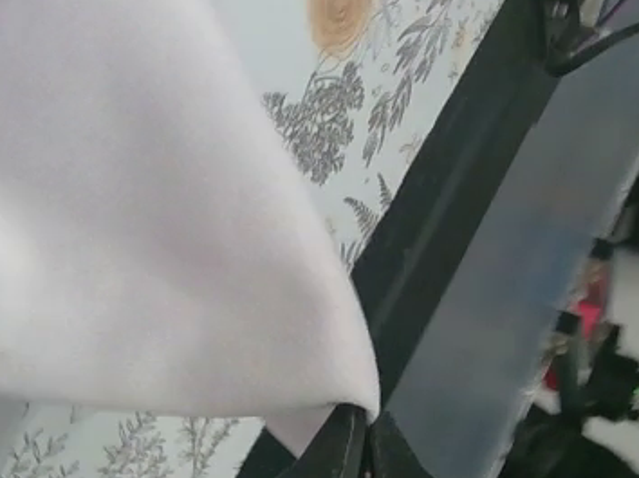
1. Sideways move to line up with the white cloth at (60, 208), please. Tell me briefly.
2.7 inches to the left, approximately.
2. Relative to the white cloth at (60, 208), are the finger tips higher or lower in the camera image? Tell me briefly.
The finger tips are lower in the camera image.
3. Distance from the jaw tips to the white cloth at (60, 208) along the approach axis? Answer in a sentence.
It's 1.6 inches.
